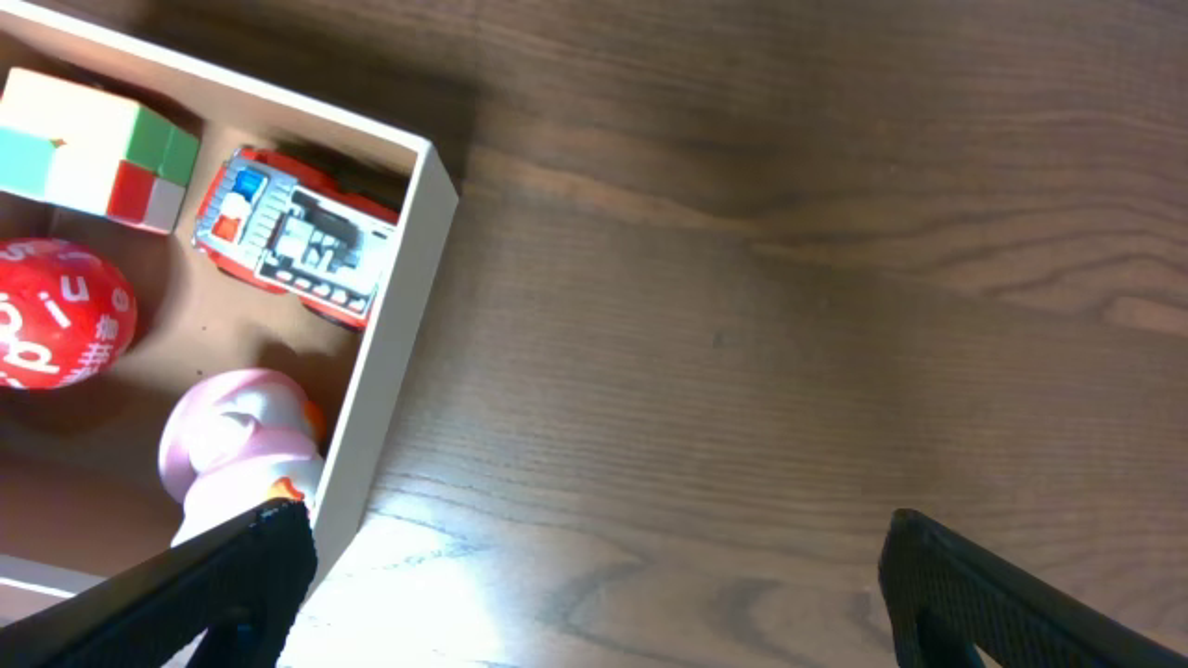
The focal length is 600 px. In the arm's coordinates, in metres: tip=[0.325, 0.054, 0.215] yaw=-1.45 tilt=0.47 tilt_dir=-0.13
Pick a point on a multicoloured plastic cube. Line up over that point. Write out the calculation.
Multicoloured plastic cube: pixel (97, 158)
Where the gripper would land: (536, 410)
Error right in the picture ~ -0.182 m
Error up in the picture ~ 0.109 m
Picture right, in the arm's axes = (cos(yaw), sin(yaw)) = (cos(-1.45), sin(-1.45)) = (0.121, -0.993)
Picture up, in the arm's axes = (-sin(yaw), cos(yaw)) = (0.993, 0.121)
Move = error right * picture right + error up * picture up = -0.182 * (0.121, -0.993) + 0.109 * (0.993, 0.121) = (0.086, 0.194) m
Target = tip + move = (0.325, 0.054) + (0.086, 0.194) = (0.411, 0.248) m
Length of the move = sqrt(0.086**2 + 0.194**2) = 0.212 m
Already lined up (within 0.02 m)? 0.212 >= 0.02, so no
